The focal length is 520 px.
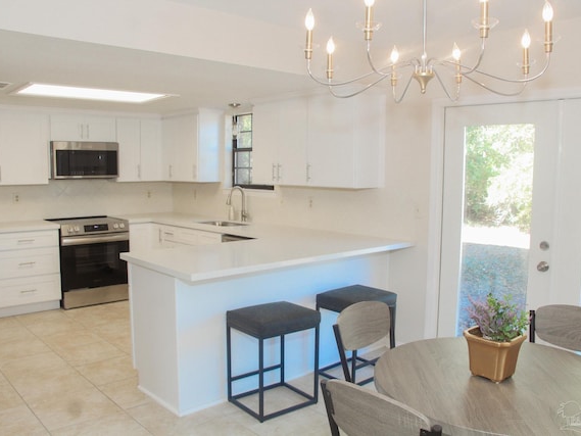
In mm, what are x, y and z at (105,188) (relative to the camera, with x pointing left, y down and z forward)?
(2252, -361, 6348)

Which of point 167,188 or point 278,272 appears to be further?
point 167,188

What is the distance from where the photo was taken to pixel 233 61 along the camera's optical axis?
322 cm

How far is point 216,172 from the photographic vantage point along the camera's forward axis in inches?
235

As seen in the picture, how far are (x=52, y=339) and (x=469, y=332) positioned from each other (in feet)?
12.2

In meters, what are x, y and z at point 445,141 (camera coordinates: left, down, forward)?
(-1.14, -0.56, 3.85)

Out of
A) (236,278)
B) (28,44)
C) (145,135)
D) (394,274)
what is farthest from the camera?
(145,135)

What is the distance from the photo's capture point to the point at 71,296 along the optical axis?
5395mm

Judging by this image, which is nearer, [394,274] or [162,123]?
[394,274]

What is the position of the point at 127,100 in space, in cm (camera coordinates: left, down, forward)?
(157, -113, 502)

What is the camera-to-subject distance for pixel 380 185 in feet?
13.9

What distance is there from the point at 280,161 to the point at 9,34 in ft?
8.27

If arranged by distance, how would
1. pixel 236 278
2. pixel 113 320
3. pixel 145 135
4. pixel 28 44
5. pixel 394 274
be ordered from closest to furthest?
1. pixel 28 44
2. pixel 236 278
3. pixel 394 274
4. pixel 113 320
5. pixel 145 135

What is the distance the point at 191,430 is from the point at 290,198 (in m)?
2.64

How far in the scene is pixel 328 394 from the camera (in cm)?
177

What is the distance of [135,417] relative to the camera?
3.11m

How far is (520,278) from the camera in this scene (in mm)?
3555

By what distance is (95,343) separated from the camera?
4363 mm

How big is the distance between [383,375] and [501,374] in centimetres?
44

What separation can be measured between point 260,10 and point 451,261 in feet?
7.32

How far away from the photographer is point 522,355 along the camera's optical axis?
2.25m

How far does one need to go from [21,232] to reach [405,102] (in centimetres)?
384

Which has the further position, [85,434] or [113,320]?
[113,320]
